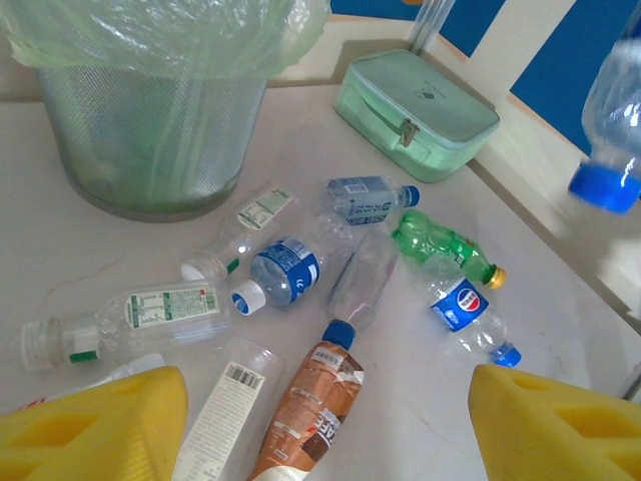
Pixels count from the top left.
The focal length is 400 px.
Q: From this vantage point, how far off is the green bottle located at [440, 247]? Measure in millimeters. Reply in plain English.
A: The picture puts the green bottle located at [440, 247] at a depth of 516 mm.
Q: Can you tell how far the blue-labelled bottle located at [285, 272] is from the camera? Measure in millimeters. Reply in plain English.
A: The blue-labelled bottle located at [285, 272] is at a depth of 396 mm.
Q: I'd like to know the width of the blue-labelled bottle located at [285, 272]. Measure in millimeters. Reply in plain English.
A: The blue-labelled bottle located at [285, 272] has a width of 60 mm.
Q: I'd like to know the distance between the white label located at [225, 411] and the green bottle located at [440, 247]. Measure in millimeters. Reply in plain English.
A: The real-world distance between the white label and the green bottle located at [440, 247] is approximately 338 mm.
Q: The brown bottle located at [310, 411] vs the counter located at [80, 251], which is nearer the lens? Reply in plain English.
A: Of the brown bottle located at [310, 411] and the counter, the one in front from the camera's view is the brown bottle.
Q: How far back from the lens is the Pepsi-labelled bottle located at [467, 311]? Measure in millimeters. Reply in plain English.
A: Measured from the camera, the Pepsi-labelled bottle located at [467, 311] is 456 mm away.
